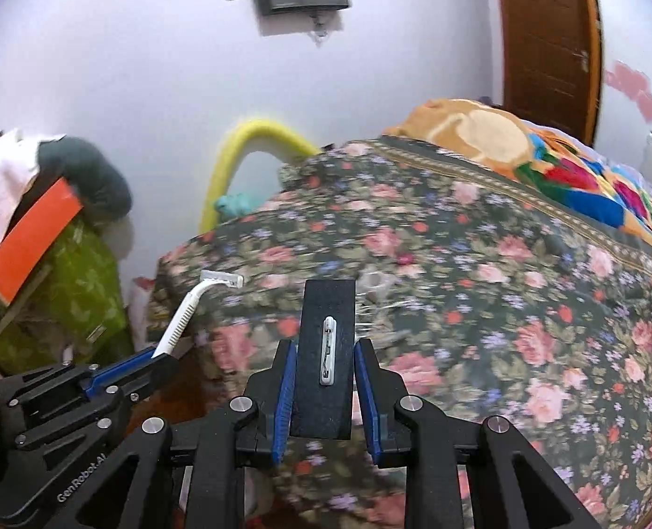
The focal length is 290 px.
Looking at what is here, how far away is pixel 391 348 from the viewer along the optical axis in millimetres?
316

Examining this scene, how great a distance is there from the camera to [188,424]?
0.223ft

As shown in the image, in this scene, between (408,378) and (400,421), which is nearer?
(400,421)

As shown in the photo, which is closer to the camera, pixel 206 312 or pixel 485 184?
pixel 206 312

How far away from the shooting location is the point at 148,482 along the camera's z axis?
4.1cm

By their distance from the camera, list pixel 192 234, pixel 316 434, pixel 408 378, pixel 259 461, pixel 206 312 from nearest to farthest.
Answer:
pixel 259 461 < pixel 316 434 < pixel 408 378 < pixel 206 312 < pixel 192 234

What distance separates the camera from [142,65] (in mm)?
644

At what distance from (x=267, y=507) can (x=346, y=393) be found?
639 mm

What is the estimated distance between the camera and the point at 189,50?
71.7cm

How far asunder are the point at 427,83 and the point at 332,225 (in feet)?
5.275

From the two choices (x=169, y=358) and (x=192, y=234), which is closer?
(x=169, y=358)

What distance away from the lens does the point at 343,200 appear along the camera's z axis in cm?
54.2

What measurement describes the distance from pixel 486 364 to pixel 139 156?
1.102m

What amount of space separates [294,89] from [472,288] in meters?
1.084

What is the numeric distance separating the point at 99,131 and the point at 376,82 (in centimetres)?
127.8

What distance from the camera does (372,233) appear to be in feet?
1.484

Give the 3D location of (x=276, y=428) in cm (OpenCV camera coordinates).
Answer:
(-1.4, 4.5, 7.0)

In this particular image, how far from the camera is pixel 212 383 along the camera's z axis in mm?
344

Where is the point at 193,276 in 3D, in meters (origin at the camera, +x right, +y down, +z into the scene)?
(-0.208, 0.018, 0.421)

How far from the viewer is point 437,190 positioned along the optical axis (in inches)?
20.00

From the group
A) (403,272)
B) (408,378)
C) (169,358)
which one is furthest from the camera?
(403,272)

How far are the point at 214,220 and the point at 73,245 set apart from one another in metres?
0.623

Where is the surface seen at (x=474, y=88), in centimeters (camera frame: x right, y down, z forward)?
(120.7, -144.6, 181.1)
